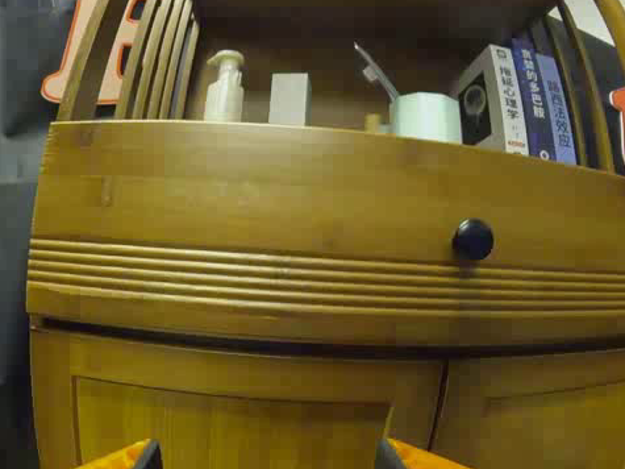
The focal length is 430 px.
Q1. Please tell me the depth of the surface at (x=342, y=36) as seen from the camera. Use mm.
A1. 642

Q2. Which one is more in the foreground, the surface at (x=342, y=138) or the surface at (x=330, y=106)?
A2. surface at (x=342, y=138)

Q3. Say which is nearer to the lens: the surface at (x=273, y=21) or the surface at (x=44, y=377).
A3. surface at (x=44, y=377)

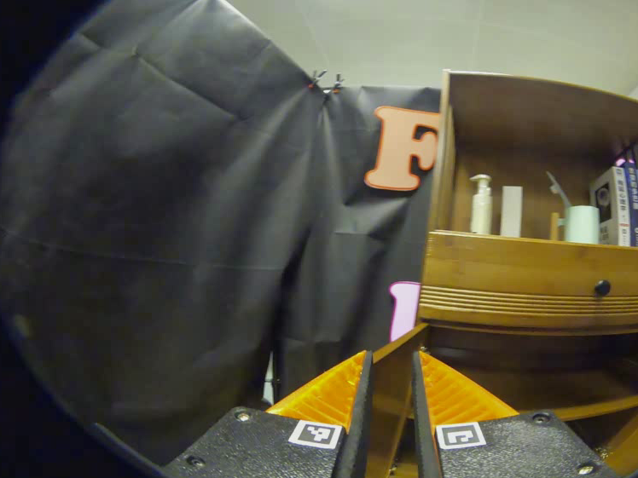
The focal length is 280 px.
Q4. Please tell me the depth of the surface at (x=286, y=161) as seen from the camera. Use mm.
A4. 715

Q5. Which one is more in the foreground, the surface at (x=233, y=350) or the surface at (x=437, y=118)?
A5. surface at (x=233, y=350)

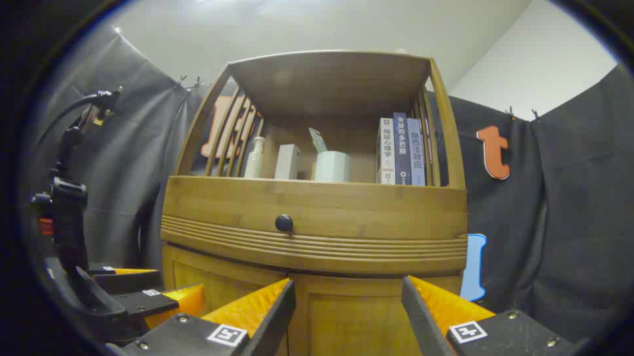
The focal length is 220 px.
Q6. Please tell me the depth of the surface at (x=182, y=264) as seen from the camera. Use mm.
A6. 304

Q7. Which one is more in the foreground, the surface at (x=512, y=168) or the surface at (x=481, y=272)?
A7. surface at (x=481, y=272)

